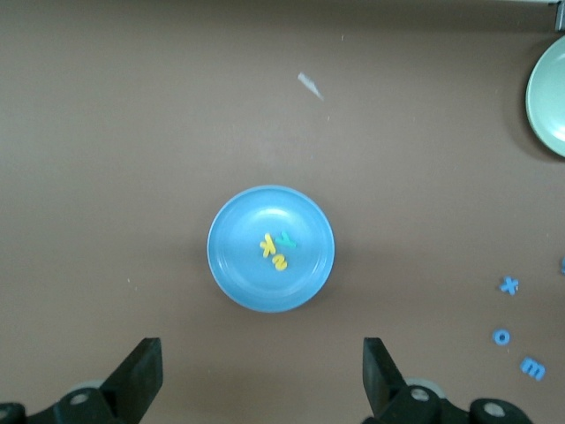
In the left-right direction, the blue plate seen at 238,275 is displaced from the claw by six centimetres to the left.
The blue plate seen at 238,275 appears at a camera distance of fifty-five centimetres.
